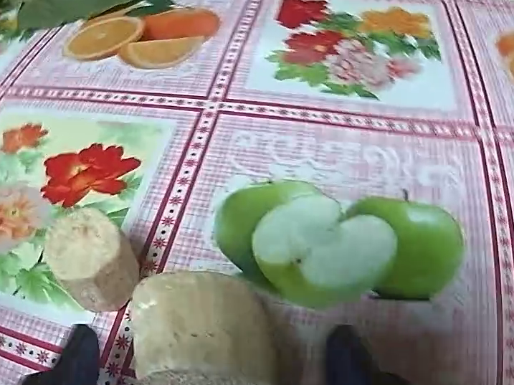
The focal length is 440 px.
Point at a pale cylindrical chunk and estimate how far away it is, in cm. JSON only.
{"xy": [89, 256], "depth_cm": 12.1}
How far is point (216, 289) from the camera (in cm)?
10.7
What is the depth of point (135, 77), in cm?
20.8
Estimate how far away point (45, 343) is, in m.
0.135
